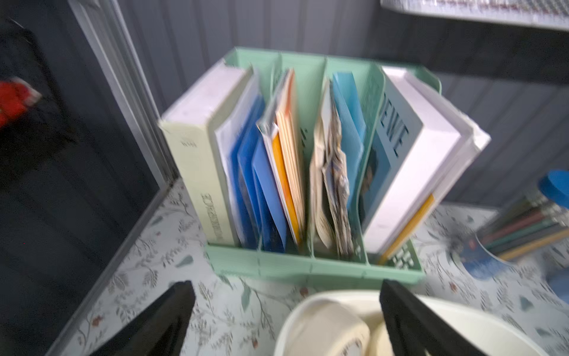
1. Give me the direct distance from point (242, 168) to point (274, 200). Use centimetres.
About 7.0 cm.
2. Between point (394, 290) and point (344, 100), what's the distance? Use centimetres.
Best guess: 24.2 cm.
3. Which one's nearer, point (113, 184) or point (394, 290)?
Point (394, 290), I think.
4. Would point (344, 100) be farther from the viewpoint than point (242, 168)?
yes
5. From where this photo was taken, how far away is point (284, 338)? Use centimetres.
Its depth is about 22.8 cm.
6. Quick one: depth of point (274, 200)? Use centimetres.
Maybe 27.2 cm.
